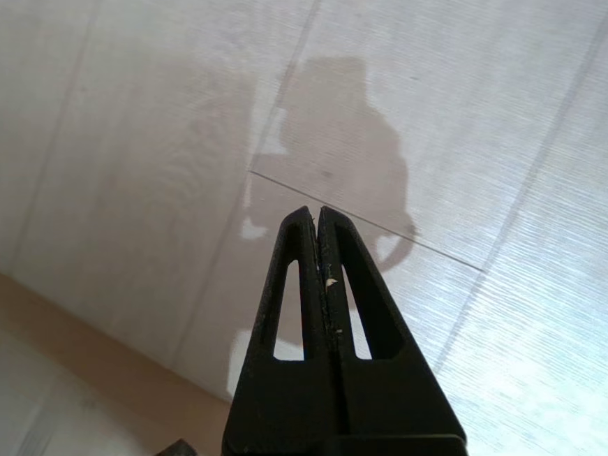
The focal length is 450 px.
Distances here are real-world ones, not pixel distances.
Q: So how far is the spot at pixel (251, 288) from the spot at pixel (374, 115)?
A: Approximately 172 millimeters.
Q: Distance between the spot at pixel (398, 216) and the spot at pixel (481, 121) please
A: Around 90 millimeters, point to point.
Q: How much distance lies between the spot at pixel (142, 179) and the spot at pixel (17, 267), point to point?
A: Close to 166 millimeters.
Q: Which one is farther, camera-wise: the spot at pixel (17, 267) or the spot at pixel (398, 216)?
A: That would be the spot at pixel (17, 267).
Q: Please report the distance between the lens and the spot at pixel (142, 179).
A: Looks like 399 millimeters.
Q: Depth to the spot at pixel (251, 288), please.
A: The camera is 380 millimeters from the spot at pixel (251, 288).
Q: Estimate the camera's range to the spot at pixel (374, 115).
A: Around 352 millimeters.
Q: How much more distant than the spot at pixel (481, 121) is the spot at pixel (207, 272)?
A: The gap is 53 millimeters.
